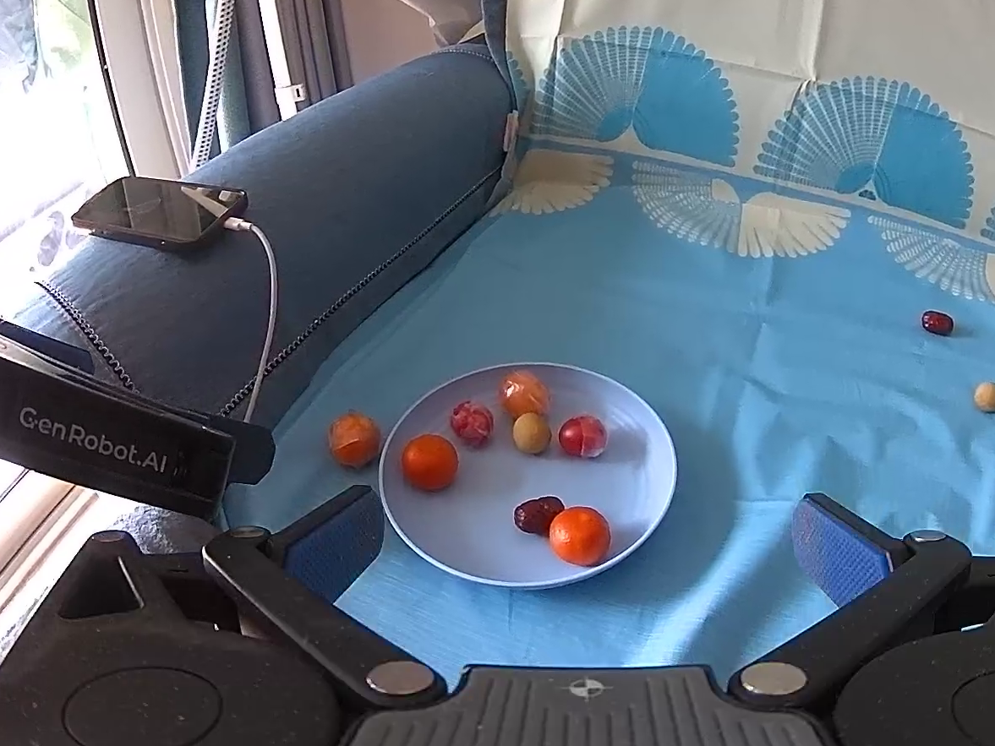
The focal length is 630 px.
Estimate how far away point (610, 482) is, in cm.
42.0
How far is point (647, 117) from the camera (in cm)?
73.9
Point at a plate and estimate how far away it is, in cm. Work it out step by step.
Pixel: (460, 529)
Edges: (379, 476), (675, 476)
Size in the image = 675 − 379 = 296 px
True size ≈ 19.5 cm
Distance from the camera = focal length × true size ÷ size in the image = 630 × 19.5 ÷ 296 = 41.5 cm
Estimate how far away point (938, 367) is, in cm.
51.1
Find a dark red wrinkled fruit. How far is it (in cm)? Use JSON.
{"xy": [535, 514], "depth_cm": 38.1}
